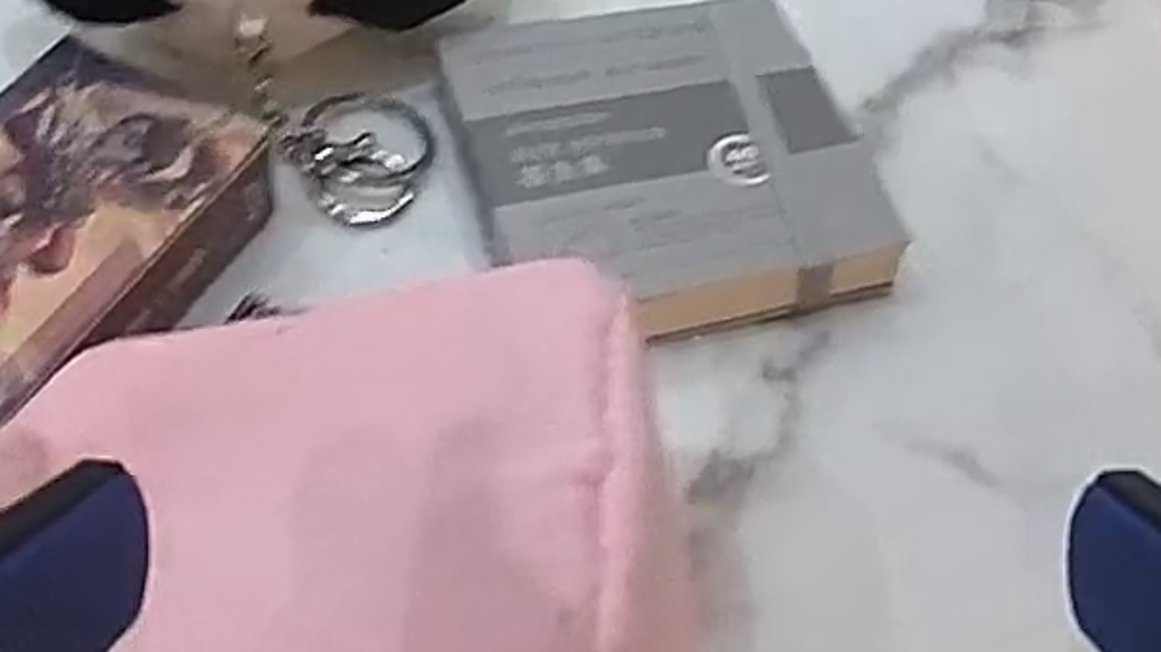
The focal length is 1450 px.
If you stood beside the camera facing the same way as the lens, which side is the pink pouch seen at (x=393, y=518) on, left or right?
Left.
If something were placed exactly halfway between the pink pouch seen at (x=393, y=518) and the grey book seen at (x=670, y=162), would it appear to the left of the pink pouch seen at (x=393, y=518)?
No.
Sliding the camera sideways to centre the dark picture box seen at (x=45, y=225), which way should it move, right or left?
Left.
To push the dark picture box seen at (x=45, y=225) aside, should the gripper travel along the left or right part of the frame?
Left.
